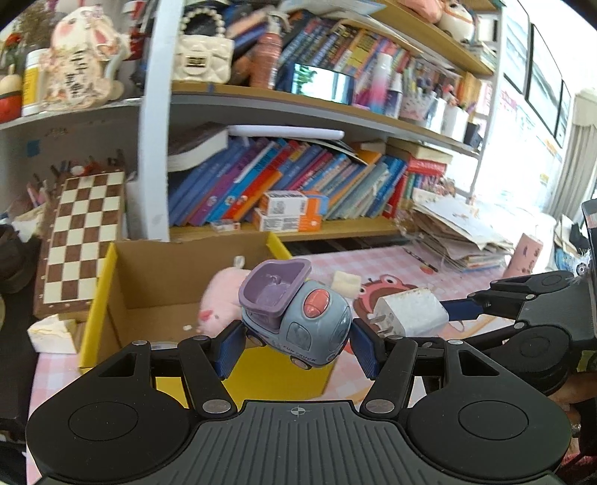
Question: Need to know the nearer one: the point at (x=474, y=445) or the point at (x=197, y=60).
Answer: The point at (x=474, y=445)

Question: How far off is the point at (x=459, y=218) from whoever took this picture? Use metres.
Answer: 0.695 metres

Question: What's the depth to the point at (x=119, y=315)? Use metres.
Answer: 0.307 metres

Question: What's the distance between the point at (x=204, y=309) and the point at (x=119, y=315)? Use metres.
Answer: 0.121 metres

